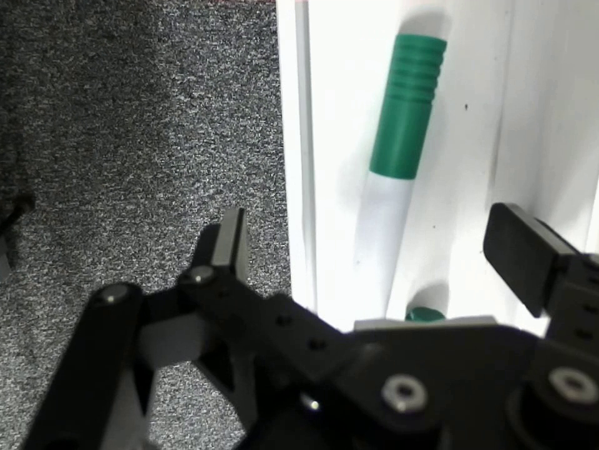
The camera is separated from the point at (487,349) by 9.0 centimeters.
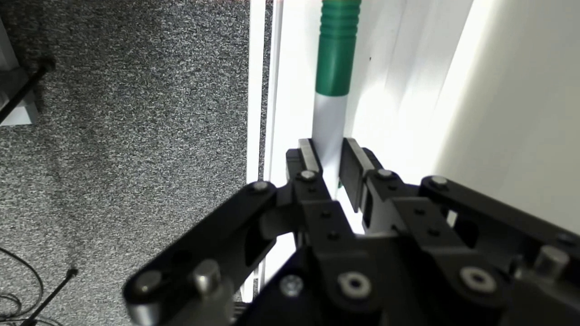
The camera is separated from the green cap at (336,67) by 15.0 centimeters.
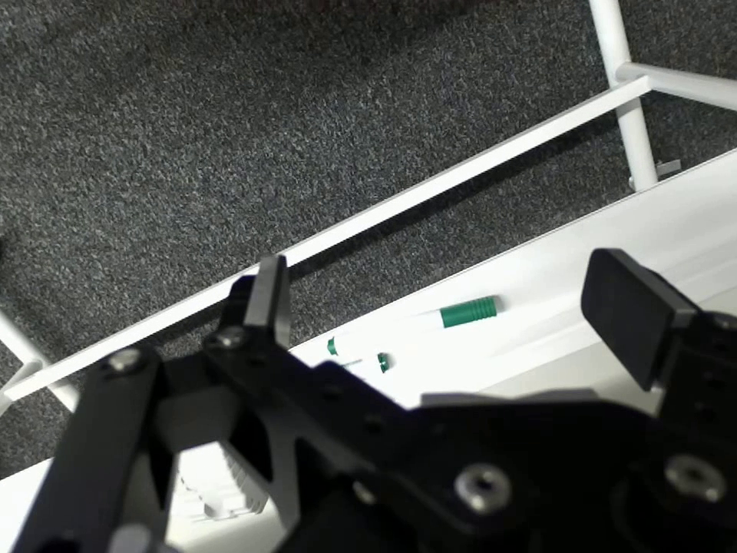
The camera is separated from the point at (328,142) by 111.0 centimeters.
